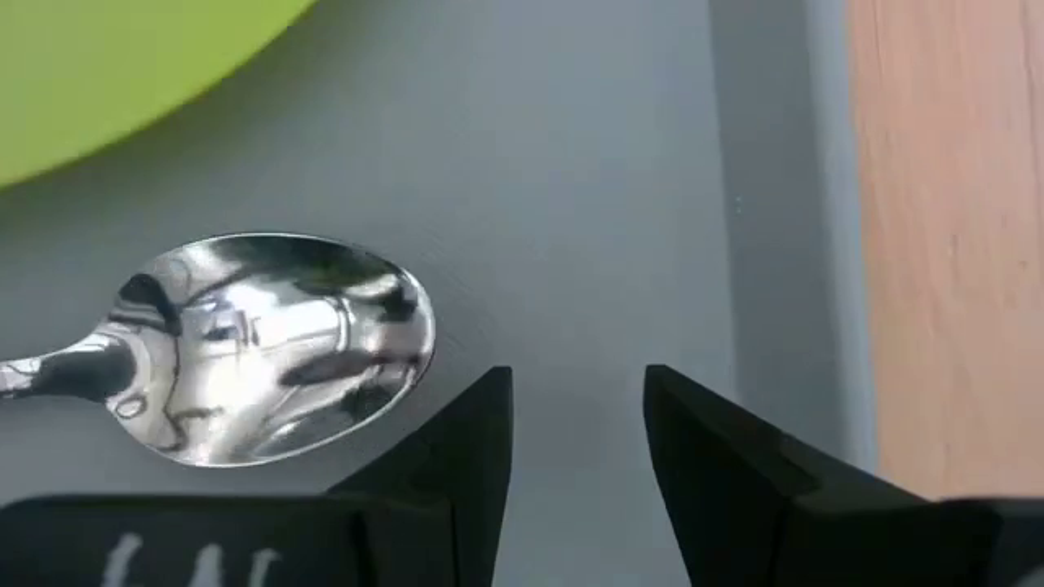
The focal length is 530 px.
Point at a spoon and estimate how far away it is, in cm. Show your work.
Position in the image: (268, 346)
Opposite edges: (217, 237), (217, 467)
Size in pixels = 467 - 237 = 230 px
Real size: about 4.3 cm
Depth = focal length * real size / size in pixels = 530 * 4.3 / 230 = 9.9 cm
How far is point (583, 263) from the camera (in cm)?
12.6
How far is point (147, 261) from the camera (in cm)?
9.8
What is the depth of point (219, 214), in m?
0.104
